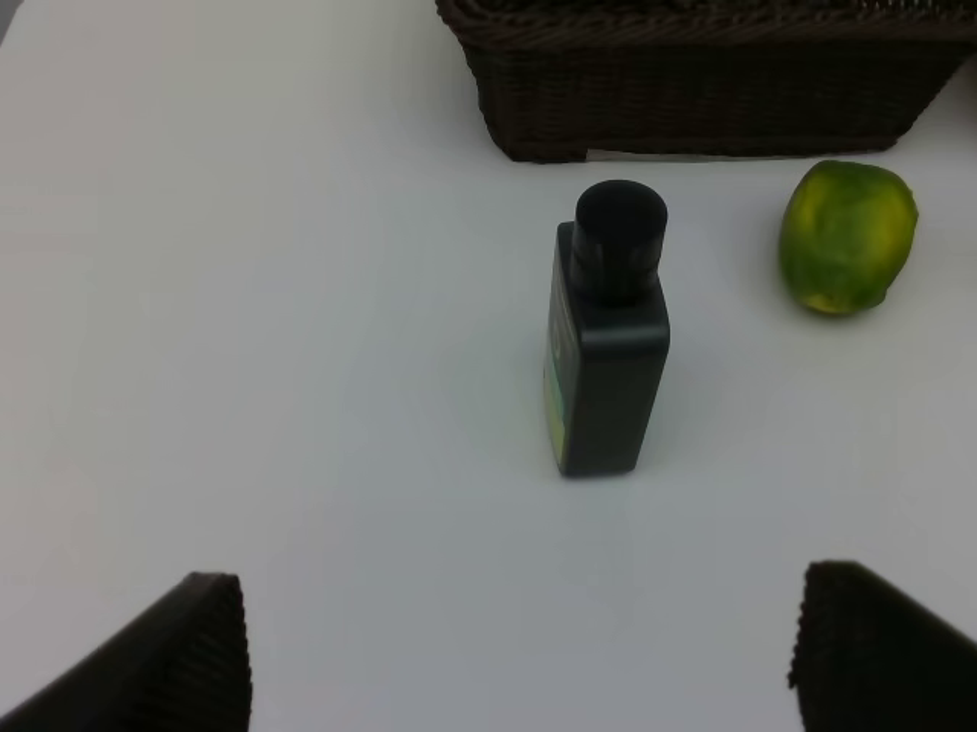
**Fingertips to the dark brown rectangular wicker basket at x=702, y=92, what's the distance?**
41.4 centimetres

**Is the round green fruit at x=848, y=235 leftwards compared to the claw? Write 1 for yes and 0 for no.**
0

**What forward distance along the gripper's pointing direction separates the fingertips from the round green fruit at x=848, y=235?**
32.1 centimetres

